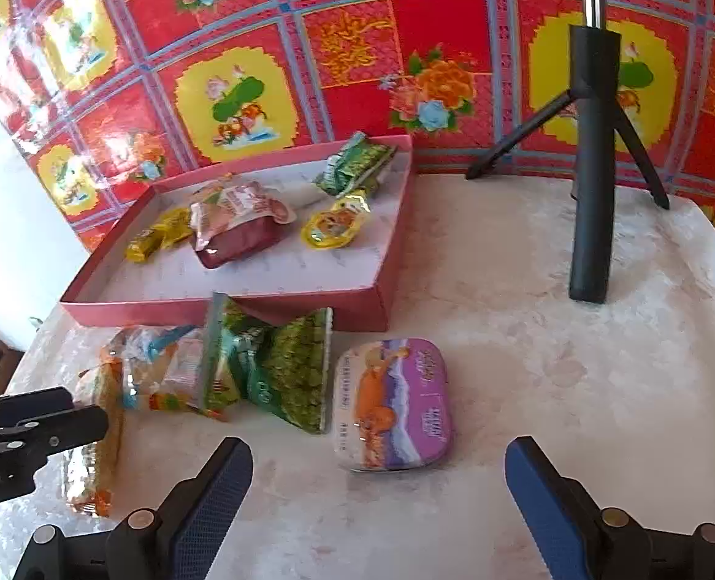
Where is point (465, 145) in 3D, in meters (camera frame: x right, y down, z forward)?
(0.083, -0.116, 0.273)

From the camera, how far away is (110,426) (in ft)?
0.562

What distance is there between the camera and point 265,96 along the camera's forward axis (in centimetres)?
27.7

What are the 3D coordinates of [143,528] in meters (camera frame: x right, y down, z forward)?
(-0.048, 0.049, 0.060)

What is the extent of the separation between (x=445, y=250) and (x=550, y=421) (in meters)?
0.122

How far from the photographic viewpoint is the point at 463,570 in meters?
0.105

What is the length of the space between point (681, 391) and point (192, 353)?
9.67 inches

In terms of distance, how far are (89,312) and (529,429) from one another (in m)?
0.307

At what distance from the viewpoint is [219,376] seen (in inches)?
6.54

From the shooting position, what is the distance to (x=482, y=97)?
24.1 centimetres

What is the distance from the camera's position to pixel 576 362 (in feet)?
0.501

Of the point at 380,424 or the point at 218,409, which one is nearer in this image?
the point at 380,424

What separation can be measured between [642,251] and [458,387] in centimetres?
15.7

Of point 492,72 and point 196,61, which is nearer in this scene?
point 492,72

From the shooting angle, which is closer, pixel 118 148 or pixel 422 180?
pixel 422 180

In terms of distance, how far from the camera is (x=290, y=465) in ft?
0.495

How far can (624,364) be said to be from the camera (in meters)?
0.144
